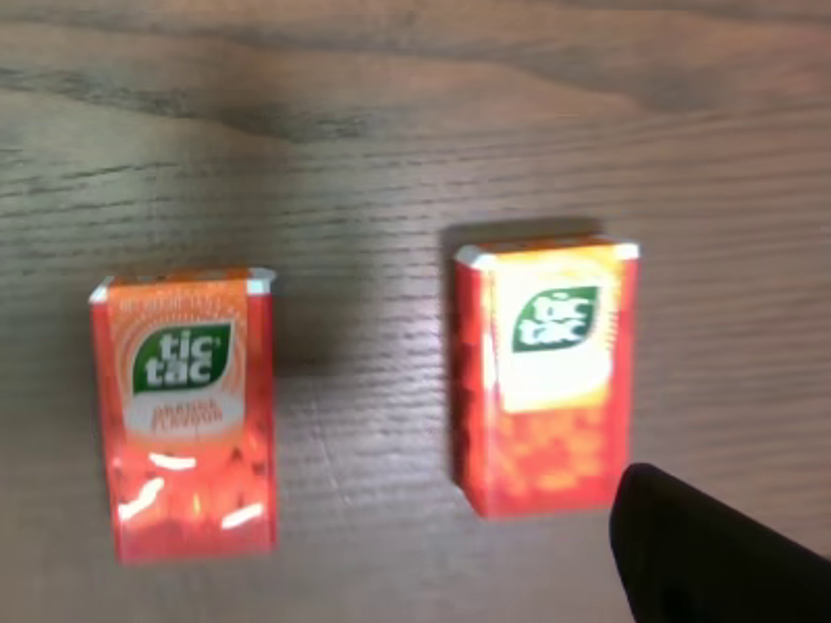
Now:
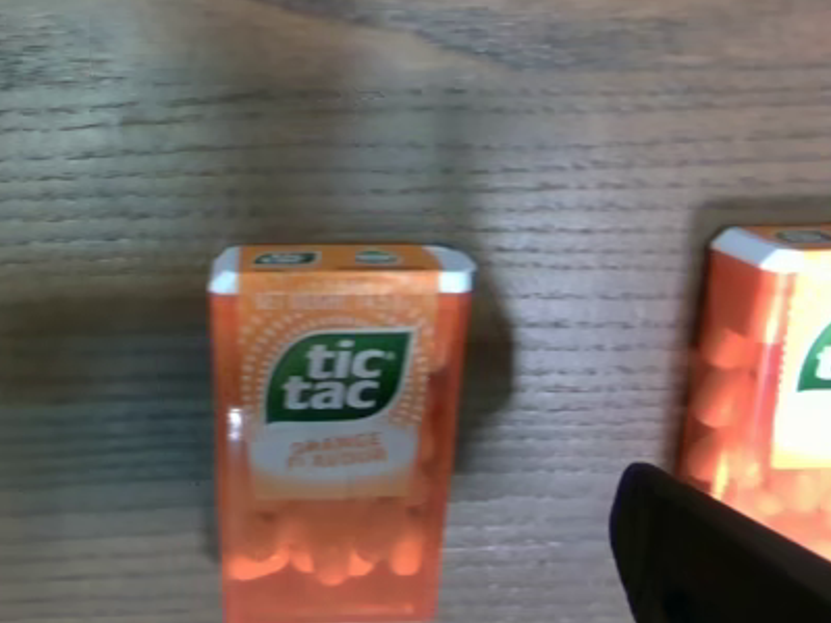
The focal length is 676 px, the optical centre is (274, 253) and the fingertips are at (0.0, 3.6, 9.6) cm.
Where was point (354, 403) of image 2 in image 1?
[195, 377]
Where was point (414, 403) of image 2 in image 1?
[239, 376]
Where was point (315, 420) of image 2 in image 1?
[168, 391]
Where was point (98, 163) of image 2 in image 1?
[15, 220]
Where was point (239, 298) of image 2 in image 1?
[109, 305]
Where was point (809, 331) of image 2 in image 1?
[511, 310]
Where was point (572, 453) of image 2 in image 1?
[384, 419]
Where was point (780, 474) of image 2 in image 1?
[517, 420]
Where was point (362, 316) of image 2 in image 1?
[195, 313]
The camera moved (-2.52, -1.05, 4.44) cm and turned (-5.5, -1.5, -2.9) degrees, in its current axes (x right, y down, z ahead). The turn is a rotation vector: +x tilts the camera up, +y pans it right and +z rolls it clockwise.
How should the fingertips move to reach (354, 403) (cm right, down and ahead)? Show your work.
Same point in image 1: (195, 377)
Lens distortion: small
Corrected for the turn = (195, 377) rotated by (5.5, 1.5, 2.9) degrees = (209, 307)
Shift in x = 209 - 354 = -145 px
Pixels from centre = 209 - 274 = -65 px
Depth = (focal length × move right - pixels from centre × move ahead) / shift = (676 × (-2.52) - (-65) × 4.44) / (-145) = (-1703.52 - (-288.6)) / (-145) = -1414.92 / (-145) = 9.8 cm
Right of the camera = (x - centre x) × depth / focal length = (354 - 274) × 9.8 / 676 = 1.2 cm
Down from the camera = (y - centre y) × depth / focal length = (403 - 253) × 9.8 / 676 = 2.2 cm
Offset = (right, down, depth) - fingertips = (1.2, 2.2, 9.8) - (0.0, 3.6, 9.6) = (1.2, -1.4, 0.2) cm
Would the fingertips close on that exact spot? maybe
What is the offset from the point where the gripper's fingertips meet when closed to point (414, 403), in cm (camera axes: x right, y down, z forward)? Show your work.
Same point in image 1: (239, 376)
Lens distortion: small
Corrected for the turn = (239, 376) rotated by (5.5, 1.5, 2.9) degrees = (253, 308)
Shift in x = 253 - 414 = -161 px
Pixels from centre = 253 - 274 = -21 px
Depth = (focal length × move right - pixels from centre × move ahead) / shift = (676 × (-2.52) - (-21) × 4.44) / (-161) = (-1703.52 - (-93.24)) / (-161) = -1610.28 / (-161) = 10.0 cm
Right of the camera = (x - centre x) × depth / focal length = (414 - 274) × 10.0 / 676 = 2.1 cm
Down from the camera = (y - centre y) × depth / focal length = (403 - 253) × 10.0 / 676 = 2.2 cm
Offset = (right, down, depth) - fingertips = (2.1, 2.2, 10.0) - (0.0, 3.6, 9.6) = (2.1, -1.4, 0.4) cm
Would the fingertips close on that exact spot? maybe
